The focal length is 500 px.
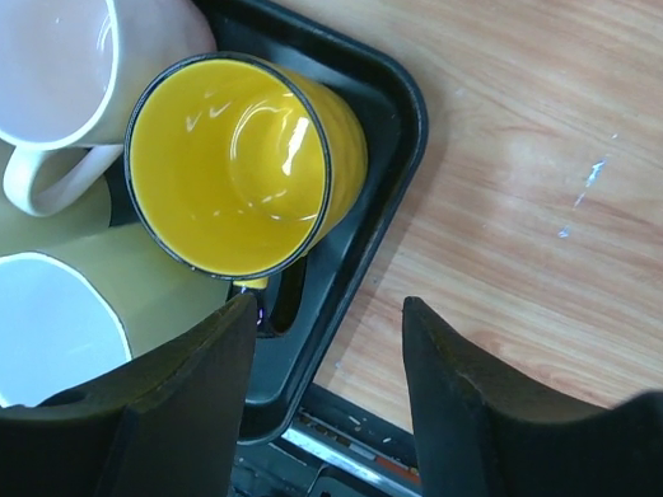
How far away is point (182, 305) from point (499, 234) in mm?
160

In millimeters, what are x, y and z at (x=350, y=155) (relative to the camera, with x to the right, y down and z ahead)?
(8, -39, 210)

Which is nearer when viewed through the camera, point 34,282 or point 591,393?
point 34,282

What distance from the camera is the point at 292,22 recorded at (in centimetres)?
23.4

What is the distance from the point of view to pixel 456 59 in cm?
23.8

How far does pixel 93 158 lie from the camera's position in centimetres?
26.4

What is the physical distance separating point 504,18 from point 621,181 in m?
0.096

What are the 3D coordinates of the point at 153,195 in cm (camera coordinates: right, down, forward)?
(-7.6, -2.3, 21.2)

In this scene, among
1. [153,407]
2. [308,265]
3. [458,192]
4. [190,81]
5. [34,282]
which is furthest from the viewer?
[308,265]

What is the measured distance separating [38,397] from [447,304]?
20.2 cm

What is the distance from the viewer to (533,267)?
0.825ft

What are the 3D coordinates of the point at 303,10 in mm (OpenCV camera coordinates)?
(-14, -122, 253)

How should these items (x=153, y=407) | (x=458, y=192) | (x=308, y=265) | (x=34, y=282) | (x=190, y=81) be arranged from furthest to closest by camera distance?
(x=308, y=265) > (x=458, y=192) > (x=34, y=282) > (x=190, y=81) > (x=153, y=407)

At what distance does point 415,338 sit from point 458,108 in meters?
0.156

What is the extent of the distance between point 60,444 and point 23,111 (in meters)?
0.220

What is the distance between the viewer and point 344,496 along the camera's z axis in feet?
1.032

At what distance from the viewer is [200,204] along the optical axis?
9.27 inches

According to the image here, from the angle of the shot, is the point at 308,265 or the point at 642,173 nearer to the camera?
the point at 642,173

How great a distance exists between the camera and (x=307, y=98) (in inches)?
6.97

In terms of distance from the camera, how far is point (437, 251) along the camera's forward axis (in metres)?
0.264

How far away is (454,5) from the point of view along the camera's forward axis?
0.232 meters

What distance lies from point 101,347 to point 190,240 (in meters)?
0.080
